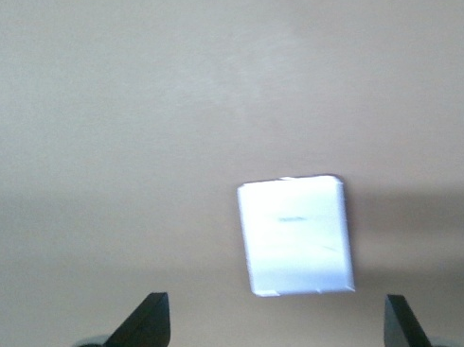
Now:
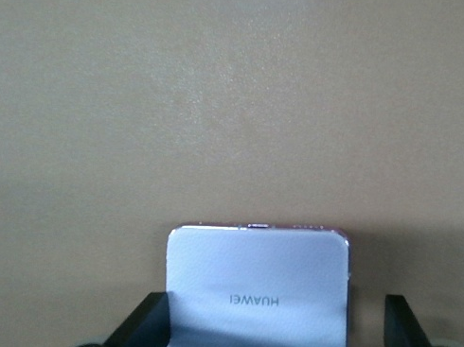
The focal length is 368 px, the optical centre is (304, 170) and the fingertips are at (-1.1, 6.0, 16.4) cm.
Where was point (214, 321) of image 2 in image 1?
[270, 234]
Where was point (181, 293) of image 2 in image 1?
[250, 221]
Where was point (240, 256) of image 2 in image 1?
[280, 196]
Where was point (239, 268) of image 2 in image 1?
[280, 202]
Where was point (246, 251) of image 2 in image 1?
[283, 192]
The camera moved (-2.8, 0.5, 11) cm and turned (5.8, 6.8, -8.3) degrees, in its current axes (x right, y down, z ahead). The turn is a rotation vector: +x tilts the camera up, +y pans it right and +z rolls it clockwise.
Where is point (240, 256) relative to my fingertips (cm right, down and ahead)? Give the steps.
In image 1: (280, 196)
Lens distortion: small
Corrected for the turn = (280, 196) rotated by (-5.8, -6.8, 8.3) degrees = (229, 227)
Parallax in y = 227 - 256 = -29 px
Pixels from centre = 227 - 170 = 57 px
Depth = (focal length · move down - pixels from centre · move ahead) / parallax = (368 · 0.5 - 57 · 11) / (-29) = (184 - 627) / (-29) = -443 / (-29) = 15.3 cm
Right of the camera = (x - centre x) · depth / focal length = (240 - 304) · 15.3 / 368 = -2.7 cm
Down from the camera = (y - centre y) · depth / focal length = (256 - 170) · 15.3 / 368 = 3.6 cm
Offset = (right, down, depth) - fingertips = (-2.7, 3.6, 15.3) - (-1.1, 6.0, 16.4) = (-1.6, -2.4, -1.1) cm
Would closing now pinch that exact spot? no
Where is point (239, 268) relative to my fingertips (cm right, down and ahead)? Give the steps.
In image 1: (280, 202)
Lens distortion: small
Corrected for the turn = (280, 202) rotated by (-5.8, -6.8, 8.3) degrees = (228, 234)
Parallax in y = 234 - 268 = -34 px
Pixels from centre = 234 - 170 = 64 px
Depth = (focal length · move down - pixels from centre · move ahead) / parallax = (368 · 0.5 - 64 · 11) / (-34) = (184 - 704) / (-34) = -520 / (-34) = 15.3 cm
Right of the camera = (x - centre x) · depth / focal length = (239 - 304) · 15.3 / 368 = -2.7 cm
Down from the camera = (y - centre y) · depth / focal length = (268 - 170) · 15.3 / 368 = 4.1 cm
Offset = (right, down, depth) - fingertips = (-2.7, 4.1, 15.3) - (-1.1, 6.0, 16.4) = (-1.6, -1.9, -1.1) cm
Would closing now pinch that exact spot? no
